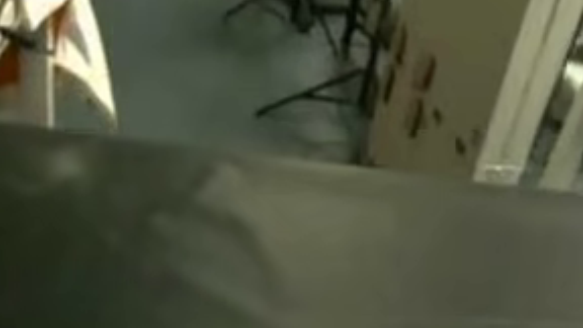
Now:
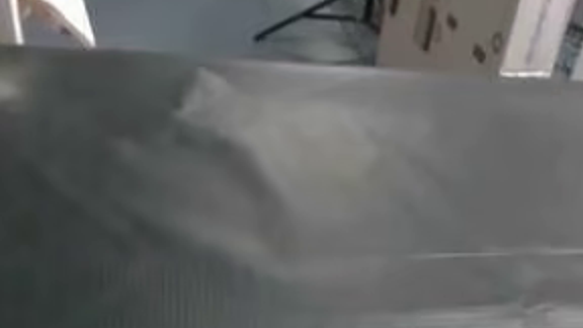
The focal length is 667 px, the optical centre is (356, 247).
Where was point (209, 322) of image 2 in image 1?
out of view
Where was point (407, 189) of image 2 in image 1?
[375, 267]
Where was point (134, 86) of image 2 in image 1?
[169, 172]
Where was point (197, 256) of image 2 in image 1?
[213, 306]
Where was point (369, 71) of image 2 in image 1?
[353, 171]
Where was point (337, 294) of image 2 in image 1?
out of view
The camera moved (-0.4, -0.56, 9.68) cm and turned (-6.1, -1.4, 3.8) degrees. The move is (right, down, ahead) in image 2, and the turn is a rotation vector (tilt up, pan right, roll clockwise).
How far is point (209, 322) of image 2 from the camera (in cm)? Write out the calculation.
Same point in image 1: out of view, so can't triangulate
Depth ≈ 24.3 cm
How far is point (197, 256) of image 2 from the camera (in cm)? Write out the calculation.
Same point in image 1: (213, 306)
Lens distortion: small
Corrected for the turn = (213, 306) rotated by (6.1, 1.4, -3.8) degrees = (232, 243)
Shift in x = 232 − 197 = 35 px
Pixels from centre = 232 − 356 = -124 px
Depth = (focal length × move right − pixels from centre × move ahead) ÷ shift = (667 × (-0.4) − (-124) × 9.68) ÷ 35 = (-266.8 − (-1200.32)) ÷ 35 = 933.52 ÷ 35 = 26.7 cm
